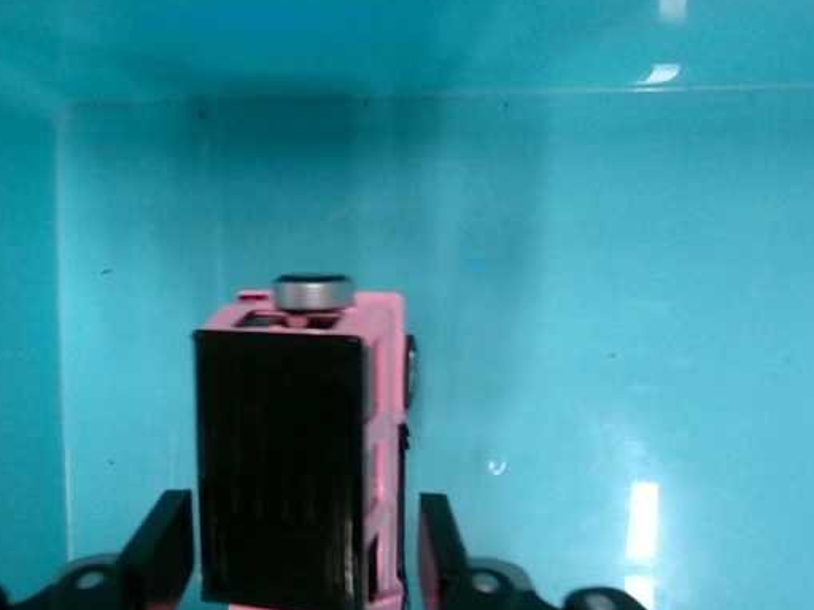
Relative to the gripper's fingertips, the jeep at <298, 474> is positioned 0 in left, 1 in up and 1 in back.
